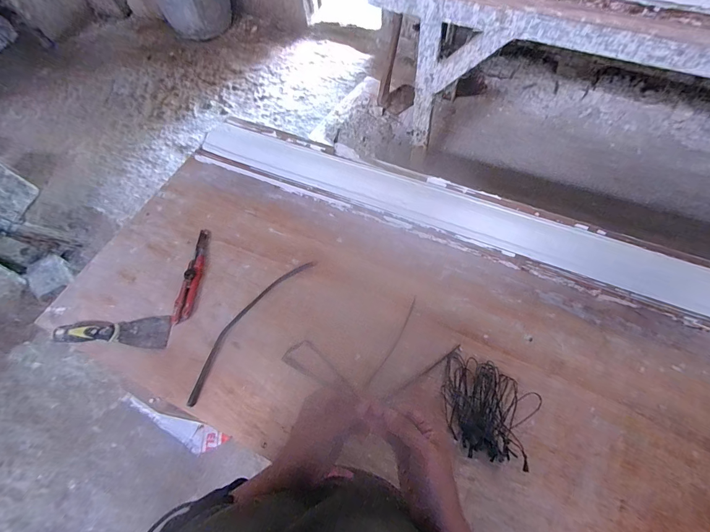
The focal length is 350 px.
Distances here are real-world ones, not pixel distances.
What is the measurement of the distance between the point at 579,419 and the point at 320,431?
1.337 feet

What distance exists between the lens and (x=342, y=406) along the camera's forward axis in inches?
14.07

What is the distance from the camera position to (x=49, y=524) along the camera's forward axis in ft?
3.800

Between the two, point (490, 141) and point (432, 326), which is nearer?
point (432, 326)

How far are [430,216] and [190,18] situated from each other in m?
2.523

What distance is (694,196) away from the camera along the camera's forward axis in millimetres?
1756

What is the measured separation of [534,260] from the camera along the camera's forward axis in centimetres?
59.3

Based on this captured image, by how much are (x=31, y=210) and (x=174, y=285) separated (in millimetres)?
1849

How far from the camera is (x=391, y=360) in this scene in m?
0.567

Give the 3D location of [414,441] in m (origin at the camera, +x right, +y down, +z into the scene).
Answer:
(0.060, 0.177, 0.351)

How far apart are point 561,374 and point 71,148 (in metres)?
2.533

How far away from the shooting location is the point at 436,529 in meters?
0.326

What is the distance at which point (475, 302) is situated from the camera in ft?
2.012

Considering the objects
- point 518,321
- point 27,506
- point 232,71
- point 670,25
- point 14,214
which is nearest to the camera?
point 518,321

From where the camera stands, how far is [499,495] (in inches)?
18.63

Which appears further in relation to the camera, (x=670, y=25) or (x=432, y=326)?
(x=670, y=25)

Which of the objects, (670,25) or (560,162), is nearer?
(670,25)

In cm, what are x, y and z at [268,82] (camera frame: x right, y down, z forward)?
(-54.9, -116.8, 222.1)

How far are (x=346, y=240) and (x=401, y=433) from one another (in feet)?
1.327

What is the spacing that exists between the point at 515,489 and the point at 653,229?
5.589 ft

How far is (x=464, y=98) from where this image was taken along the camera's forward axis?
6.760 ft

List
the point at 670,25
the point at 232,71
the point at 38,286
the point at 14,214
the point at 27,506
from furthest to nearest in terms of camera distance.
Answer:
the point at 232,71 > the point at 14,214 > the point at 38,286 > the point at 27,506 > the point at 670,25

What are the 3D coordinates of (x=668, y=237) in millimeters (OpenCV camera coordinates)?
(1417, -130, 1578)
